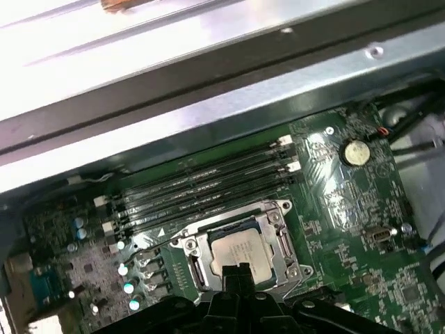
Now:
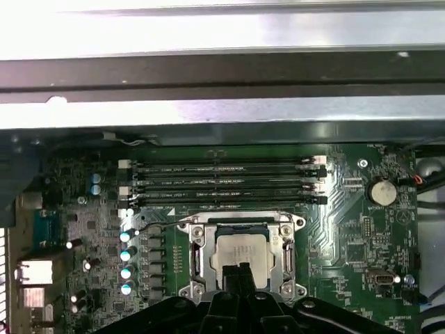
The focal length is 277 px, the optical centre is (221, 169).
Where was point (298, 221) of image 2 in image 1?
[284, 205]
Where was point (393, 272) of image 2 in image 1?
[389, 225]
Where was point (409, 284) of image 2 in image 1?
[408, 232]
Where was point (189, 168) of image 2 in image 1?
[165, 186]
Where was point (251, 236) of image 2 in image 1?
[243, 233]
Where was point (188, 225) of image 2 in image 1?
[180, 240]
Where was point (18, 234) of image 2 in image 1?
[17, 299]
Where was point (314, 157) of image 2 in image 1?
[279, 139]
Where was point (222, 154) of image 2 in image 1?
[192, 162]
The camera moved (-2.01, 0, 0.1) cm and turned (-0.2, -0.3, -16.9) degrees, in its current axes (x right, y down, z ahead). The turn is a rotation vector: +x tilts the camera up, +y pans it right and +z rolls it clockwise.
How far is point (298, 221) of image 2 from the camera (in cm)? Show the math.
Same point in image 1: (284, 205)
Lens distortion: small
Corrected for the turn = (284, 205) rotated by (0.2, 0.3, 16.9) degrees = (272, 221)
Disparity in x = 272 − 298 = -26 px
Pixels from centre = 272 − 221 = 51 px
Depth = (focal length × move right − pixels from centre × move ahead) ÷ disparity = (277 × (-2.01) − 51 × 0.1) ÷ (-26) = (-556.77 − 5.1) ÷ (-26) = -561.87 ÷ (-26) = 21.6 cm
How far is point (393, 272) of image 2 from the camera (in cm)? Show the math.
Same point in image 1: (389, 225)
Lens distortion: small
Corrected for the turn = (389, 225) rotated by (0.2, 0.3, 16.9) degrees = (367, 271)
Disparity in x = 367 − 393 = -26 px
Pixels from centre = 367 − 221 = 146 px
Depth = (focal length × move right − pixels from centre × move ahead) ÷ disparity = (277 × (-2.01) − 146 × 0.1) ÷ (-26) = (-556.77 − 14.6) ÷ (-26) = -571.37 ÷ (-26) = 22.0 cm
